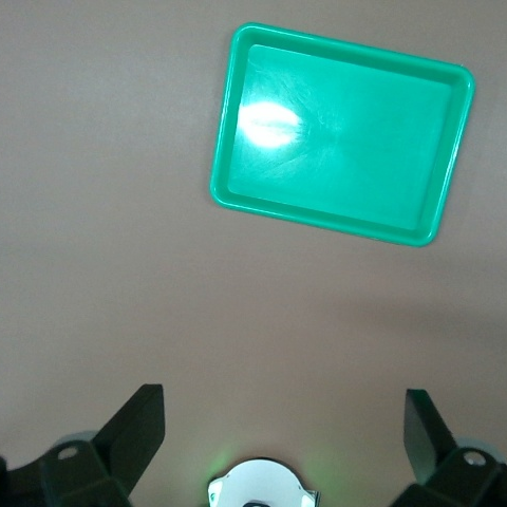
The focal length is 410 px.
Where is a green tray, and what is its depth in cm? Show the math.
Location: (341, 137)
Edges: (221, 111), (456, 160)
Apparent size = sqrt((456 - 221)**2 + (160 - 111)**2) = 240 px
Actual size ~ 33.8 cm
Depth = focal length * actual size / apparent size = 410 * 33.8 / 240 = 57.7 cm
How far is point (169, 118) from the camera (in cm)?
59.9
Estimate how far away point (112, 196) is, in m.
0.625
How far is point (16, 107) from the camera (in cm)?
60.1
